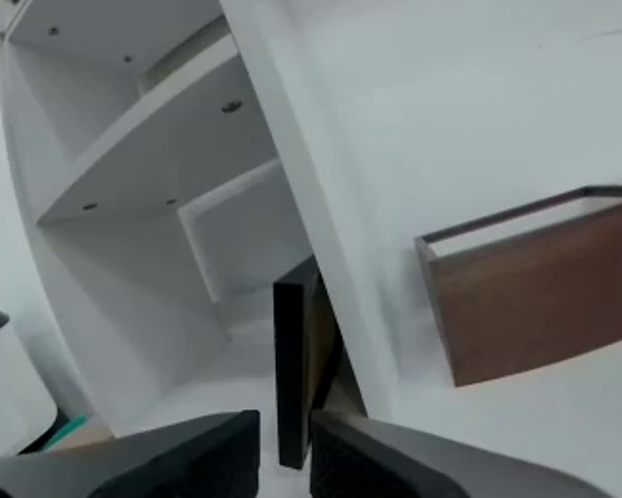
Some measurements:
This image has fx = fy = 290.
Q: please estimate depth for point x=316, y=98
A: About 24.3 cm
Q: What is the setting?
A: a white shelving unit
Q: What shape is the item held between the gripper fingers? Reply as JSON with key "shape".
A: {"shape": "flat rectangular"}
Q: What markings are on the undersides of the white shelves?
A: The undersides have small, dark round spots that look like fittings or holes.
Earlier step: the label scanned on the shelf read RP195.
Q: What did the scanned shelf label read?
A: RP195
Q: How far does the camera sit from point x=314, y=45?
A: About 35.1 cm
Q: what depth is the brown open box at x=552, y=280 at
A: About 16.3 cm
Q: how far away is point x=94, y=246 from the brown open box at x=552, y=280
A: About 41.4 cm
